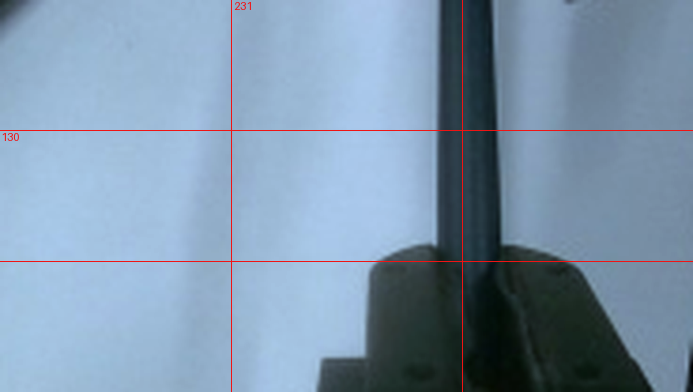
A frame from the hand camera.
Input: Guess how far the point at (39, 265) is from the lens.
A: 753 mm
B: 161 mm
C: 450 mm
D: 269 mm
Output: B: 161 mm
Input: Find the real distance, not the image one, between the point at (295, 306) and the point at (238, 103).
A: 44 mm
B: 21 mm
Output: A: 44 mm
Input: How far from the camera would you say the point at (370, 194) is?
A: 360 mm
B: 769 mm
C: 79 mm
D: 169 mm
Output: D: 169 mm
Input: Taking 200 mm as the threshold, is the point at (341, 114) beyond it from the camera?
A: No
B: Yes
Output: A: No
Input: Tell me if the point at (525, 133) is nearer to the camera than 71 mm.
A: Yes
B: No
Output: B: No
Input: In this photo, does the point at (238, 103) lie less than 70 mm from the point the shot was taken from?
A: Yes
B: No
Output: B: No
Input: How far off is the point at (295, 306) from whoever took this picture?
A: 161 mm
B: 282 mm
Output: A: 161 mm
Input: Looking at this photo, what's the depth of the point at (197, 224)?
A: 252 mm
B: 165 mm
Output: B: 165 mm
